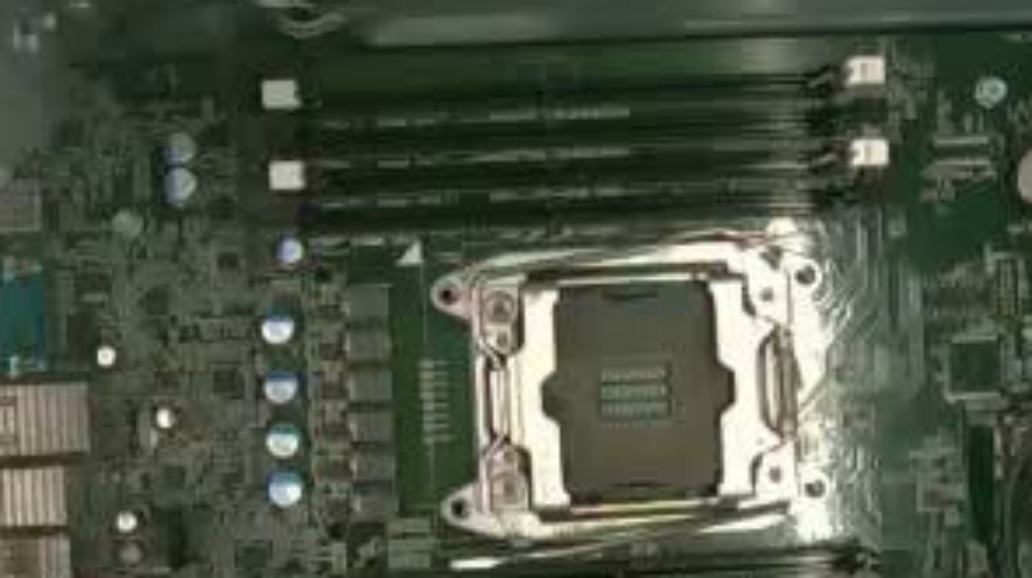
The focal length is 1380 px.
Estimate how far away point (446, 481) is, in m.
0.360
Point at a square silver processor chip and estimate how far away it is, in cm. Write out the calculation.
Location: (638, 373)
Opposite edges: (475, 399), (803, 375)
Apparent size = √((803 - 475)² + (399 - 375)²) = 329 px
True size ≈ 8.6 cm
Depth = focal length × true size / apparent size = 1380 × 8.6 / 329 = 36.1 cm
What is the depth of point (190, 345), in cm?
35.7
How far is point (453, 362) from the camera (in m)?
0.359
